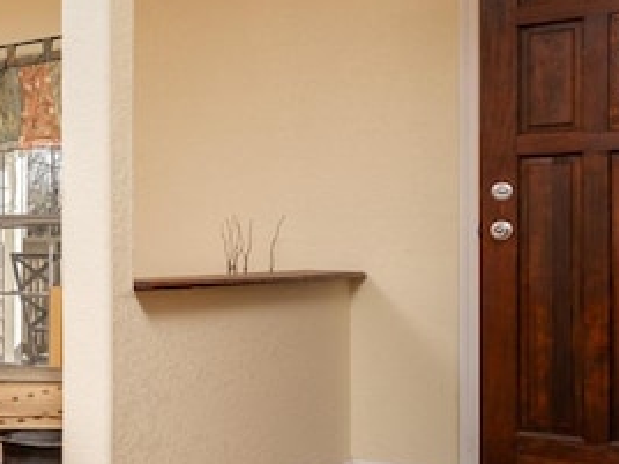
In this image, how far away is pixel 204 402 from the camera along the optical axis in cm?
233

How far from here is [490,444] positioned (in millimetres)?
3251

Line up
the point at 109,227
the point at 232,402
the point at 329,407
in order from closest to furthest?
the point at 109,227
the point at 232,402
the point at 329,407

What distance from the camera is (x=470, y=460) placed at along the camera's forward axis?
3260 millimetres

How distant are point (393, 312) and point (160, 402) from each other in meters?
1.48

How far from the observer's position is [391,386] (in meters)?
3.41

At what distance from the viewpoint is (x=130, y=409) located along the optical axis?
6.51 feet

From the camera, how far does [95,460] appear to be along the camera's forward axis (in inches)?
75.5

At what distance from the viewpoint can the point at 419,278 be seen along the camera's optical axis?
3.38 meters

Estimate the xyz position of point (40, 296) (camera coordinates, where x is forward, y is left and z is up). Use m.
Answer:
(4.22, 1.38, -0.33)

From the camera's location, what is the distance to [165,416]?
213cm

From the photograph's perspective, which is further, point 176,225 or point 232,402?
point 176,225

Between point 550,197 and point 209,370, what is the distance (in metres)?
1.51

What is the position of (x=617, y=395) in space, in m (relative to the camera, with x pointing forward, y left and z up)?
(3.13, -1.05, -0.57)

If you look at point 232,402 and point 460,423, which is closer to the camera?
point 232,402

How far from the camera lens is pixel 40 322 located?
4.19m

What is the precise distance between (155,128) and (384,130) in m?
1.07

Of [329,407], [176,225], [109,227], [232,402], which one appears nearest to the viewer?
[109,227]

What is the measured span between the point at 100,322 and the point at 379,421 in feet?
5.79

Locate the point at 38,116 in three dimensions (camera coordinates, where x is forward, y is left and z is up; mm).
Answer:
(3993, 1308, 560)

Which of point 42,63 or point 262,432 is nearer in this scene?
point 262,432

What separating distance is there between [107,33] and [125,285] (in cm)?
58

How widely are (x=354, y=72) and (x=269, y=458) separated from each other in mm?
1586
